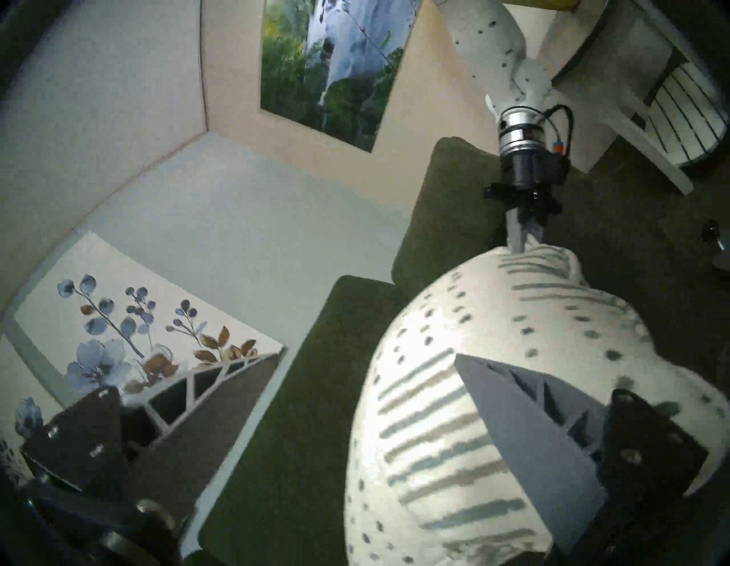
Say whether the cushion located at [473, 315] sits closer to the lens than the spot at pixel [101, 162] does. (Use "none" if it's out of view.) Yes
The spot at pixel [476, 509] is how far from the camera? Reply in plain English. The camera is 17.0 cm from the spot at pixel [476, 509].
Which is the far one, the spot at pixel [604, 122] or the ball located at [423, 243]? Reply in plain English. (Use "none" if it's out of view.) none
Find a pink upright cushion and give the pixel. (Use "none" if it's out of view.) none
